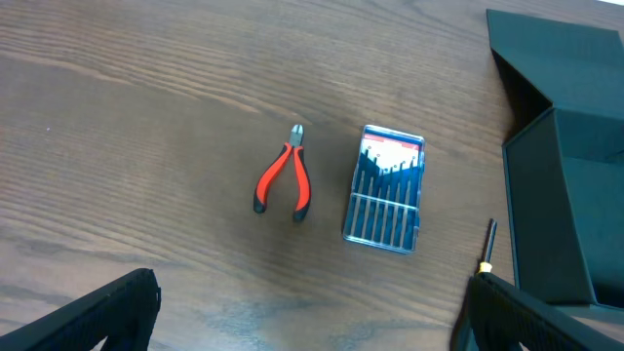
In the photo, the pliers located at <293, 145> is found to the left of the gripper.
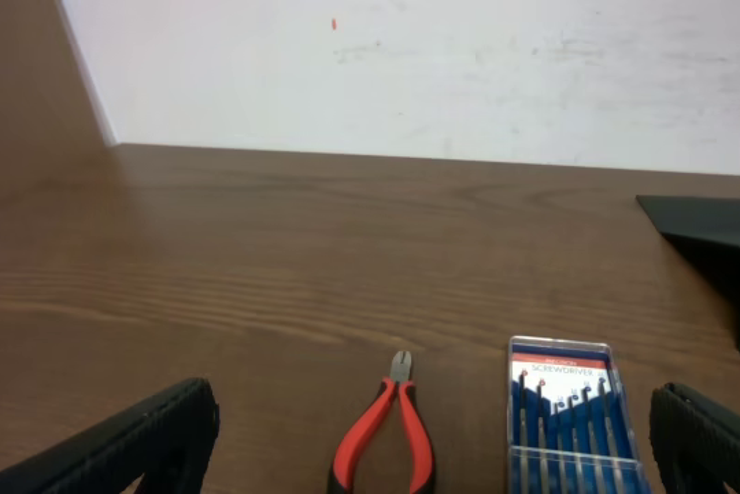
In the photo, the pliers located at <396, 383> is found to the left of the gripper.
